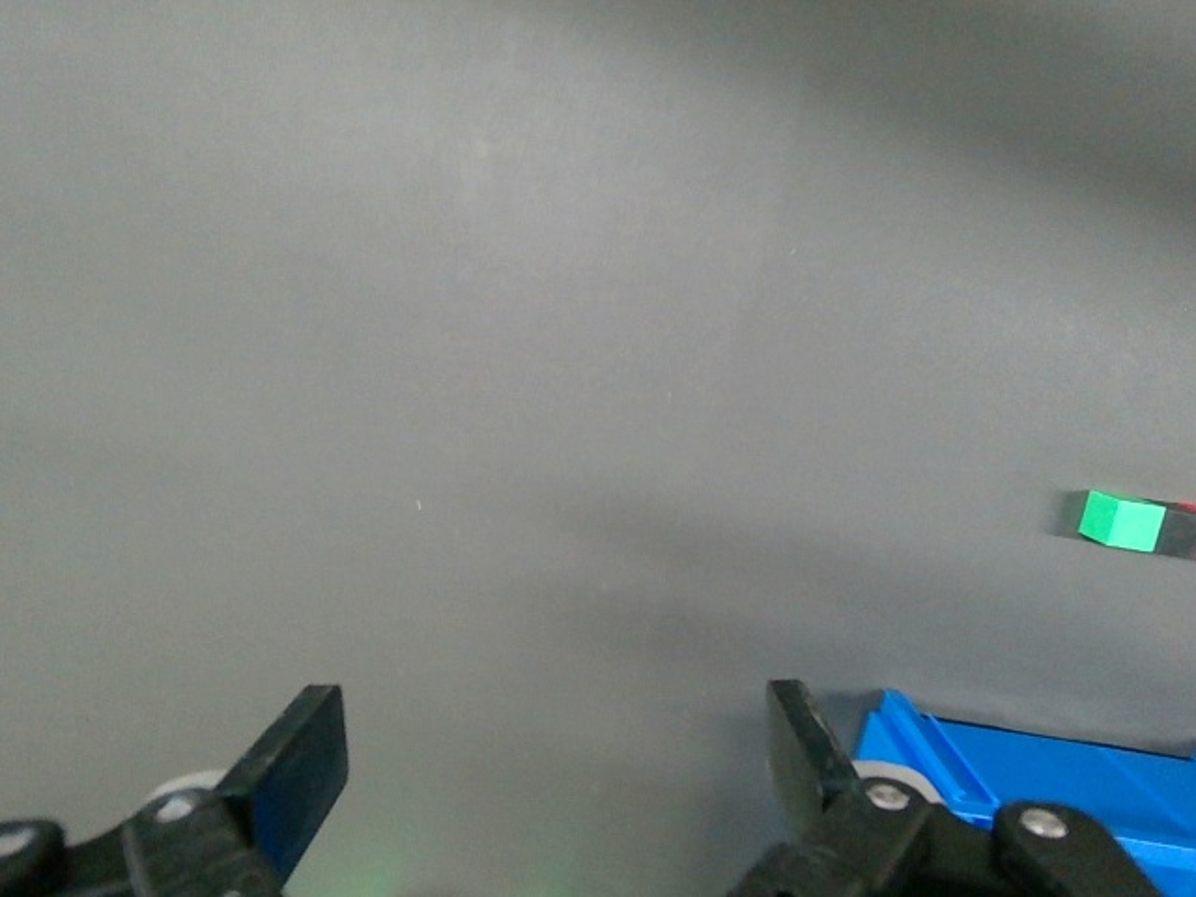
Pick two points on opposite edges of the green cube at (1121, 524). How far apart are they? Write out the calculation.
Actual size ≈ 3.7 cm
Edges: (1117, 546), (1126, 498)
Apparent size = √((1126 - 1117)² + (546 - 498)²) = 49 px
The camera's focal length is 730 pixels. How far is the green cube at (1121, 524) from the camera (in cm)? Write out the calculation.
Distance from the camera = focal length · actual size / apparent size = 730 · 3.7 / 49 = 55.1 cm
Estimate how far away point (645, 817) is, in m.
0.614
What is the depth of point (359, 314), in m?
0.534
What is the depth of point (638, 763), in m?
0.603
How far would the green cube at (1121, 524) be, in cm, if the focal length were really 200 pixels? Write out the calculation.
Distance from the camera = focal length · actual size / apparent size = 200 · 3.7 / 49 = 15.1 cm
